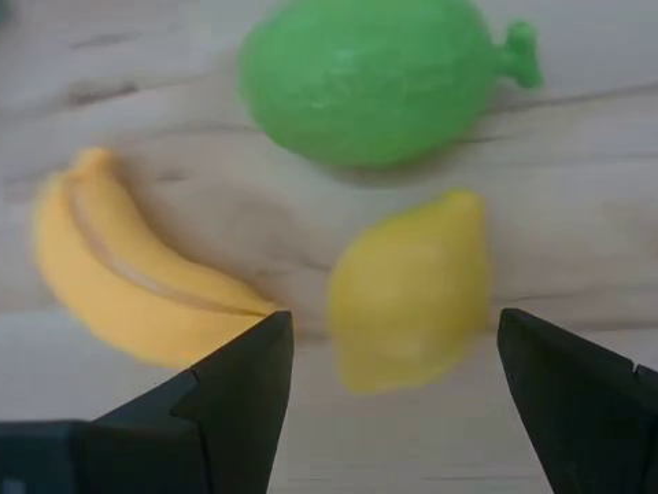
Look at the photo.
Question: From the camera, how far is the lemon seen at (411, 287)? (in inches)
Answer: Around 4.2 inches.

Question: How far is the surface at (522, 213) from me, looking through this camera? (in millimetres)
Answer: Its depth is about 136 millimetres.

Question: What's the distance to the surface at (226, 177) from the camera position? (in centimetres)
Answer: 16.2 centimetres.

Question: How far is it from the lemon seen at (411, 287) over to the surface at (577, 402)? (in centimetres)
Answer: I'd say 4.5 centimetres.

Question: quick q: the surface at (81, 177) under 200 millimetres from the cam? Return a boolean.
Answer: true

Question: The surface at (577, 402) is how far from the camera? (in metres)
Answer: Roughly 0.072 metres.

